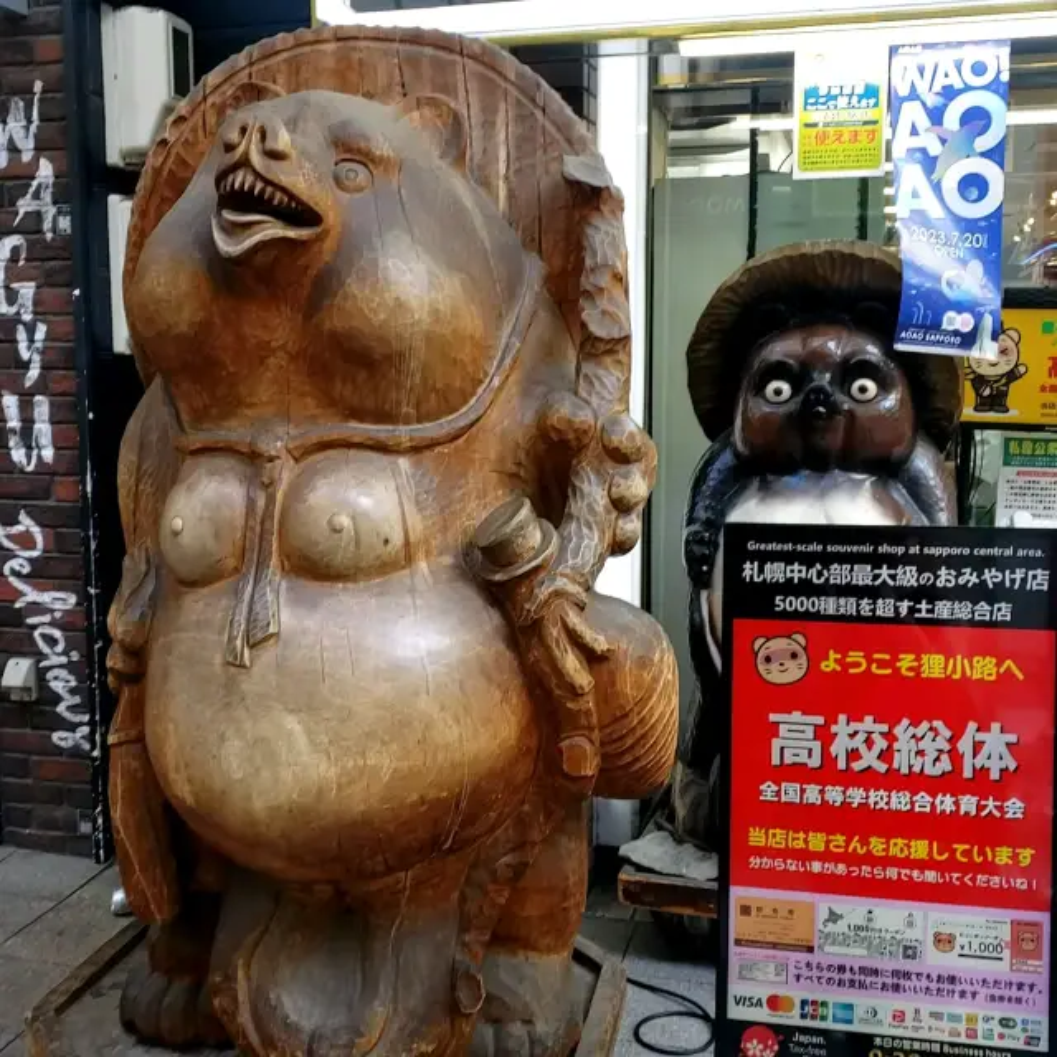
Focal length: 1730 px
Operator: Tell me the distance between the blue and white poster near (950, 194) and the smaller dark tanuki statue near (800, 440). Answer in metres.
Robot: Best guess: 0.70m.
Operator: I need to know which is nearer the camera, the wooden straw hat near (392, 76) or the air conditioner unit near (118, 266).
Robot: the wooden straw hat
Operator: Check: the smaller dark tanuki statue near (800, 440) nearer than 9.9m to camera? Reply YES or NO.
Robot: YES.
Operator: Looking at this photo, is the blue and white poster near (950, 194) or point (666, 261) farther from where the picture was taken?
Robot: Point (666, 261) is the more distant one.
Operator: Straight-line distance, the wooden straw hat near (392, 76) to the air conditioner unit near (118, 266) in metres?
Robot: 2.24m or so.
Operator: What's the range from the camera to point (10, 55) in metres?
Robot: 4.93m, roughly.
Operator: How much is the distance from point (666, 261) to point (172, 250) in metres?
Robot: ~2.74m
